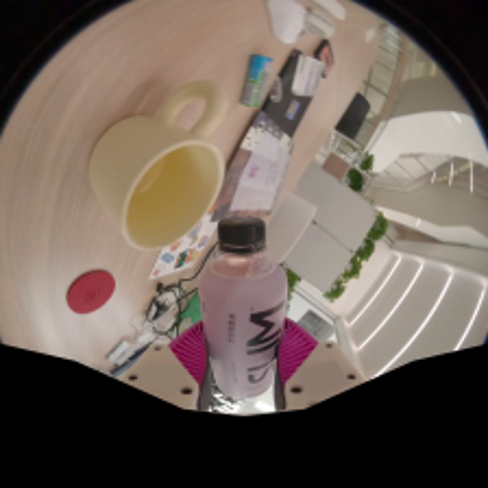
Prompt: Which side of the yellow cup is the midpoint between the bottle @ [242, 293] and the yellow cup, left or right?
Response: right

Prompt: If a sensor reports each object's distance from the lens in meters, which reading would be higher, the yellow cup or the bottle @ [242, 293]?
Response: the yellow cup

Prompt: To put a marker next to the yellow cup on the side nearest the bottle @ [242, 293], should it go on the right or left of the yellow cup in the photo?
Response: right

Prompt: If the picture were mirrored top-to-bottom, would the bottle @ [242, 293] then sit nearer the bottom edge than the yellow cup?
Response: no

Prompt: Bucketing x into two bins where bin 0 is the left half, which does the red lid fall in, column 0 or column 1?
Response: column 0

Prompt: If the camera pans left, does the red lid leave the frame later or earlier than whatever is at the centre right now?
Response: later

